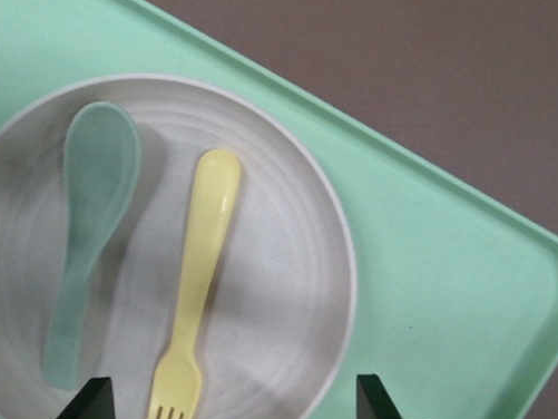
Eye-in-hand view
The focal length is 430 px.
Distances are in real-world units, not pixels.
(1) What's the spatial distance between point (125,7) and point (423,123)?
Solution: 0.163 metres
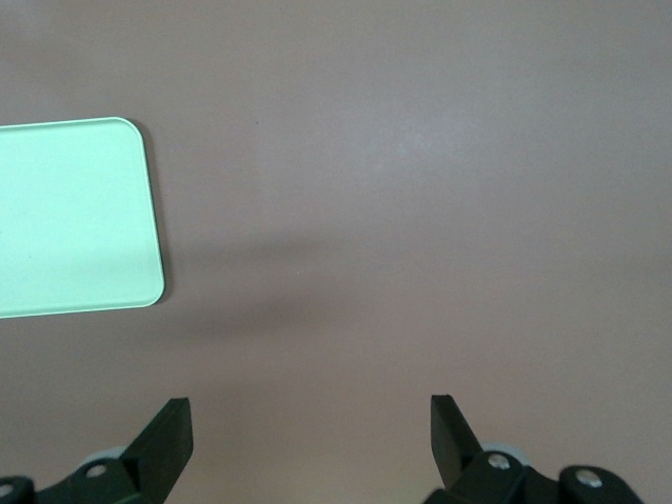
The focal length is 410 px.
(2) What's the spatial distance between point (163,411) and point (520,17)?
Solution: 0.610 metres
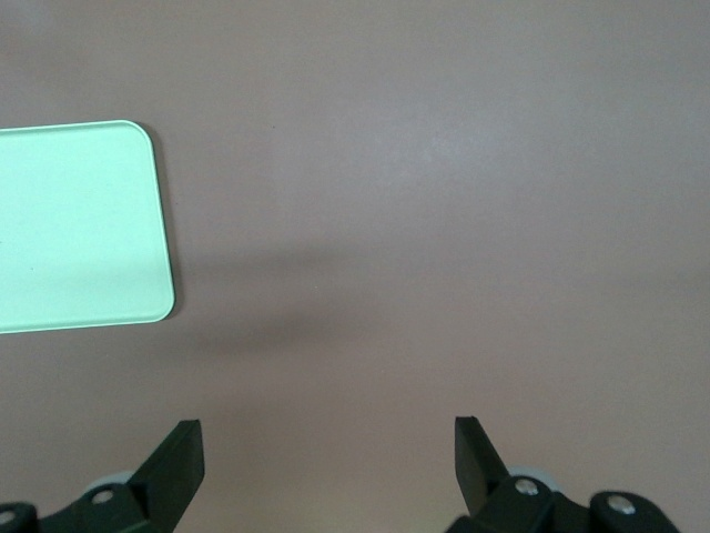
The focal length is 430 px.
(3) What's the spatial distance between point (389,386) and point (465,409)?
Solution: 0.114 metres
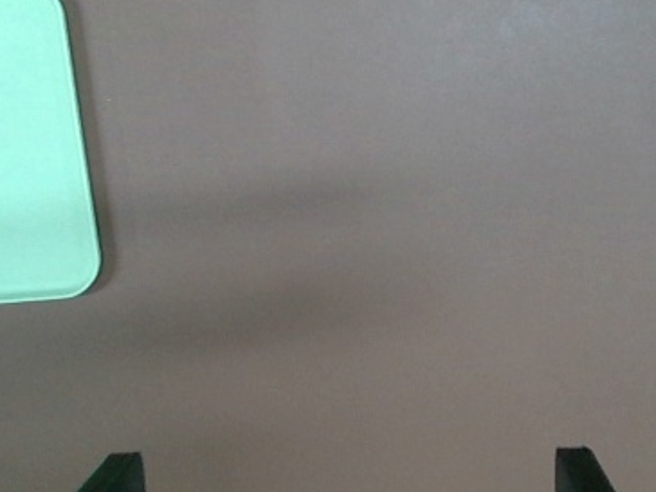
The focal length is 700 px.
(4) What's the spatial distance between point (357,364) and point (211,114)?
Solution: 0.246 metres
